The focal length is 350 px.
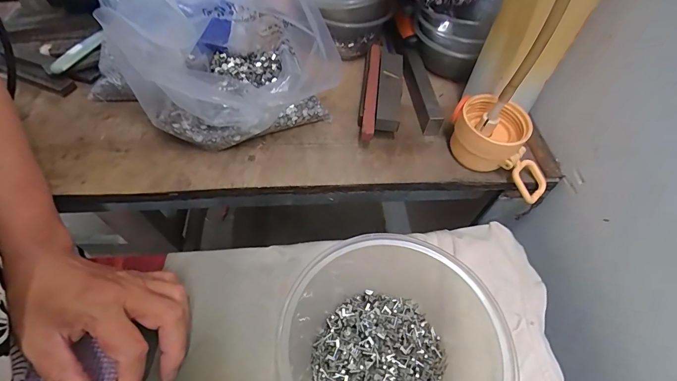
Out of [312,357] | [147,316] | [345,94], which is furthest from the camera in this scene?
[345,94]

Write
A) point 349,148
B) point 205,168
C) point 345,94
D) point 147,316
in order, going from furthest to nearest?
point 345,94 → point 349,148 → point 205,168 → point 147,316

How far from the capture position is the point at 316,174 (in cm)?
33.2

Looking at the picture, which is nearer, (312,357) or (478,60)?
(312,357)

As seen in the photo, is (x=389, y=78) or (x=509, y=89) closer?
(x=509, y=89)

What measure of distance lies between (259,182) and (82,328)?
0.546 ft

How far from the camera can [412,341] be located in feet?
0.885

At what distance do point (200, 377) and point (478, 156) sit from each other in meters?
0.296

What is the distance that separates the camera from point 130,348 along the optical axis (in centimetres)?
22.7

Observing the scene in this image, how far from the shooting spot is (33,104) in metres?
0.363

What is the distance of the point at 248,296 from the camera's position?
0.290 meters

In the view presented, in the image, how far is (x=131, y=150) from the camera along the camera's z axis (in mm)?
335

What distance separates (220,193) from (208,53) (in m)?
0.156

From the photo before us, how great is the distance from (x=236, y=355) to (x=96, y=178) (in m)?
0.202

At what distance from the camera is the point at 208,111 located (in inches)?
12.90

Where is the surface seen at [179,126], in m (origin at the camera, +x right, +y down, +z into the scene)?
(-0.147, -0.059, 0.323)

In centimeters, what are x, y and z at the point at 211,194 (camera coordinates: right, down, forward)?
(-11.7, 0.4, 32.3)

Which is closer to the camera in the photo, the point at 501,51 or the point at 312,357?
the point at 312,357

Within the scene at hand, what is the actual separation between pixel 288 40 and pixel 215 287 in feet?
0.804

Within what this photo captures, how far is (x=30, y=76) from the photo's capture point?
36.4cm

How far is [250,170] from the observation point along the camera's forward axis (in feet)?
1.086

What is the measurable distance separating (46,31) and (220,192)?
0.305m

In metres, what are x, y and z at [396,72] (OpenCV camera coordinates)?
(0.064, -0.129, 0.382)
